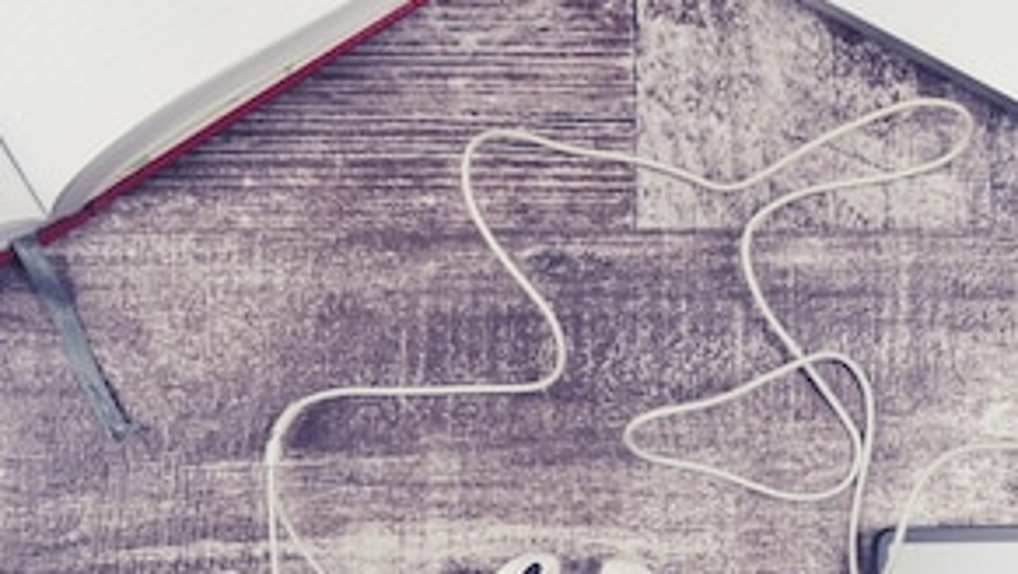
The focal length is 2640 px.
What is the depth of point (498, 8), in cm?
79.1
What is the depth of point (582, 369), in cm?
78.5
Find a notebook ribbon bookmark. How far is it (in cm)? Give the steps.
Position in the image: (71, 334)
Edges: (26, 236), (124, 435)
Apparent size = √((124 - 26)² + (435 - 236)²) = 222 px
Real size ≈ 6.5 cm
Depth = focal length × real size / apparent size = 2640 × 6.5 / 222 = 77.3 cm
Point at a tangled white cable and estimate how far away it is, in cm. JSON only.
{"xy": [641, 449], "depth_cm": 78.0}
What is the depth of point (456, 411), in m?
0.784
